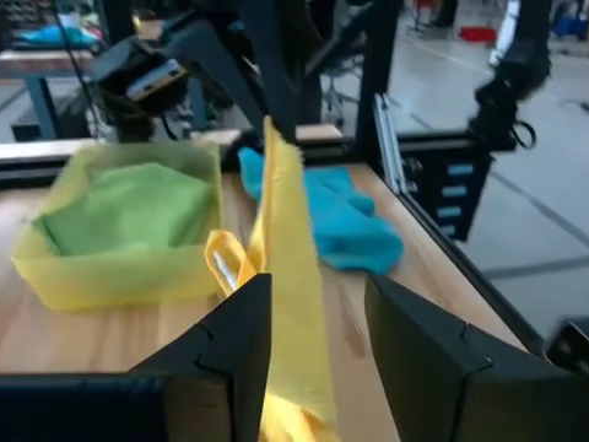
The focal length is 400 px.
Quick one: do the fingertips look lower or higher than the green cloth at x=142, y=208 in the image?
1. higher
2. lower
2.
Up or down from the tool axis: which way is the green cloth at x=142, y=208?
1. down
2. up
1.
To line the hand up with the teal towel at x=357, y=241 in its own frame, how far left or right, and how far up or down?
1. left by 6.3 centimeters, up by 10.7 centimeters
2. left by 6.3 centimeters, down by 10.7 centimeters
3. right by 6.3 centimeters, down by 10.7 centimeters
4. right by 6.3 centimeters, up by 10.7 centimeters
3.
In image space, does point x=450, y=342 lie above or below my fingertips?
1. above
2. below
2.
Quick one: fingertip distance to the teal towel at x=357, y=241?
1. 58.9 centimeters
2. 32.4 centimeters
2.
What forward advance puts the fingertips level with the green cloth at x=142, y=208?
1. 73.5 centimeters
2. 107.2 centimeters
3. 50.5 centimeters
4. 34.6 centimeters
4.
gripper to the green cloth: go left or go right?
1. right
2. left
2.
